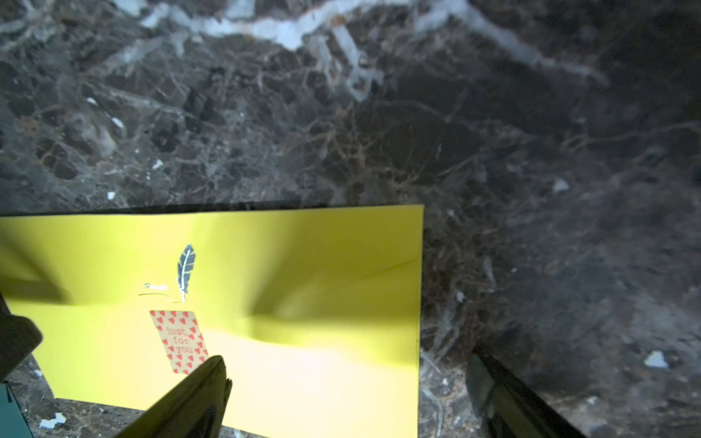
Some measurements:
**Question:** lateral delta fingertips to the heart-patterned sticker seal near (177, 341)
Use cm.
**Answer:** left by 8.3

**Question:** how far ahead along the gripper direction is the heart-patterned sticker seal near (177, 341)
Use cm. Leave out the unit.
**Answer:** 2.0

